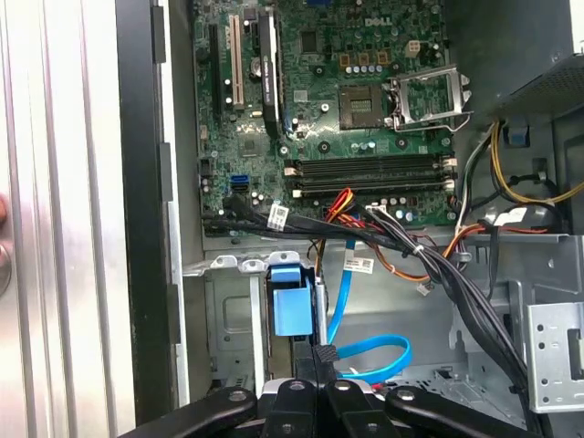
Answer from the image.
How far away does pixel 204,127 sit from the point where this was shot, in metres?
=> 0.344
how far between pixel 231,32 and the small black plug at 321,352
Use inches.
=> 12.1
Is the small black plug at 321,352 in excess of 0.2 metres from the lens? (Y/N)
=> N
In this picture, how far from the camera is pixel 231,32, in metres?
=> 0.340
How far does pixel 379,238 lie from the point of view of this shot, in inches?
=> 11.3
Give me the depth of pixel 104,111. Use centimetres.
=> 36.4
